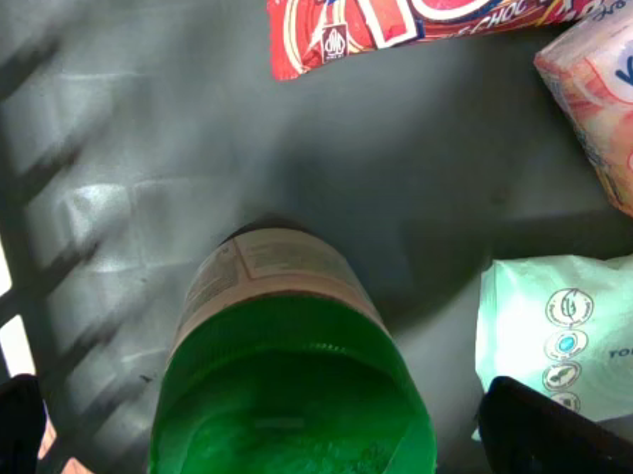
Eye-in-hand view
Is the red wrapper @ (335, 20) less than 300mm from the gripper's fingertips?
yes
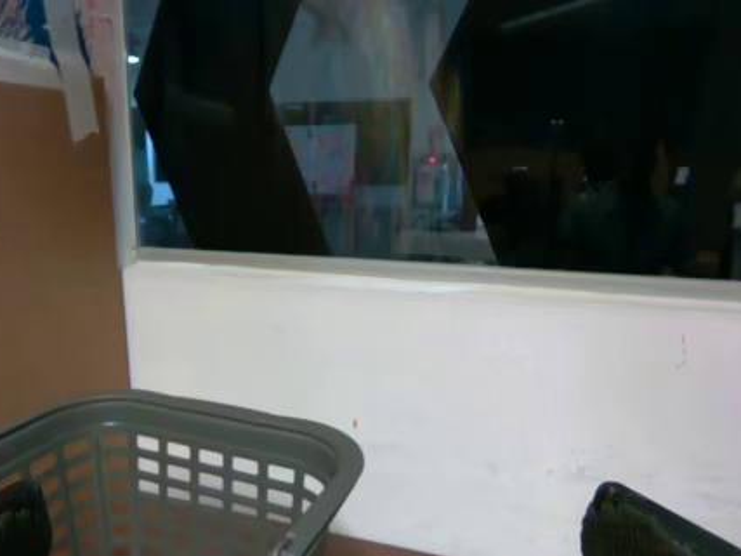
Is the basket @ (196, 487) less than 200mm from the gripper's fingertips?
no
